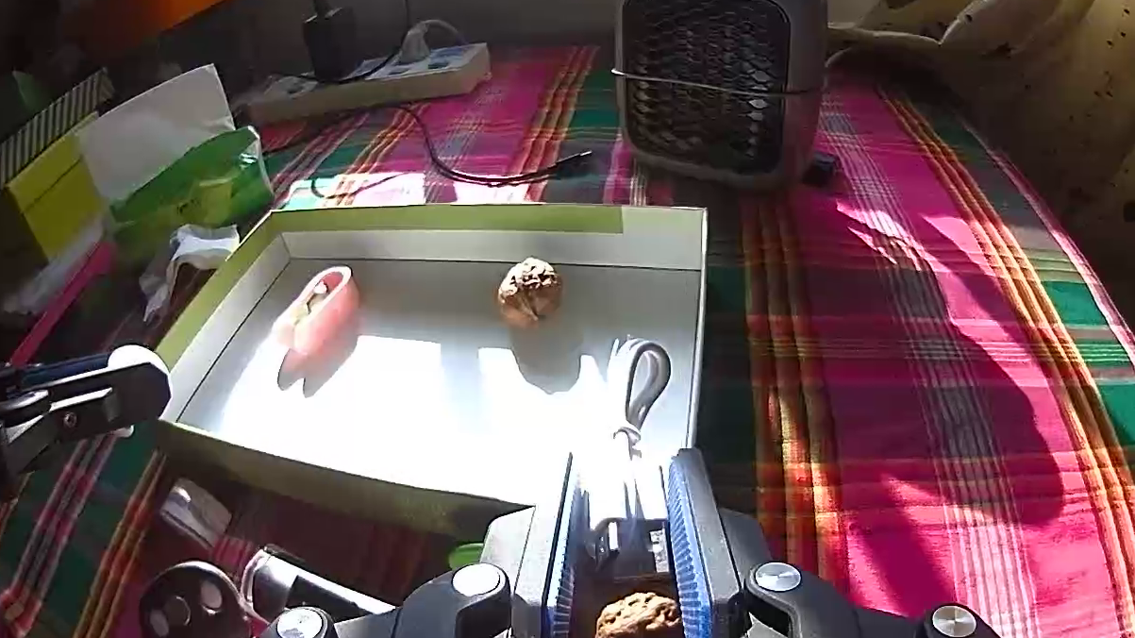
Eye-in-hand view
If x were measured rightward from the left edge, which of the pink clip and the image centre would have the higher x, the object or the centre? The centre.
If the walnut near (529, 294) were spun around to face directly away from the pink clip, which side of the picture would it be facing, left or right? Right.
